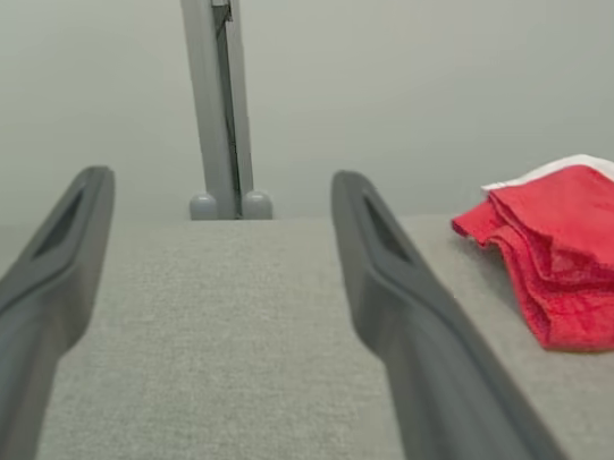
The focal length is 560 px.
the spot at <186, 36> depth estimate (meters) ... 0.610
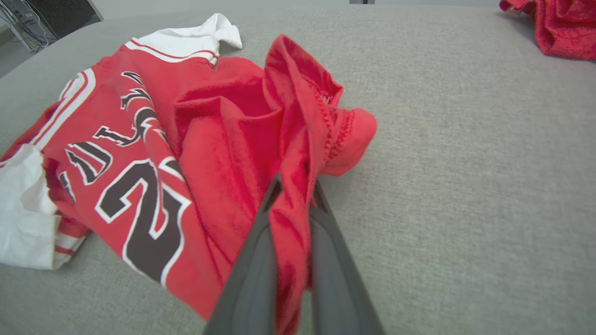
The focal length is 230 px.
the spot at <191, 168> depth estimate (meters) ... 0.109
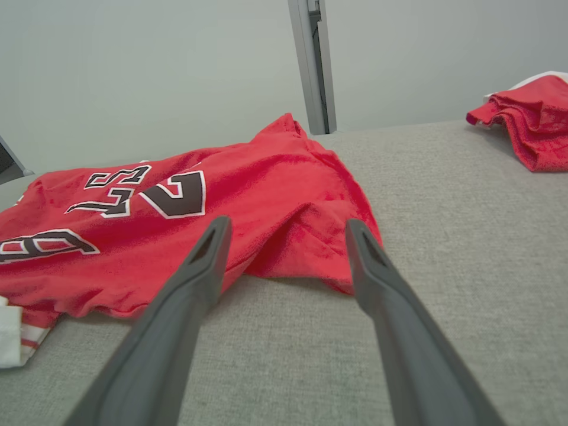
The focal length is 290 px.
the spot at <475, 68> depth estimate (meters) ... 0.523
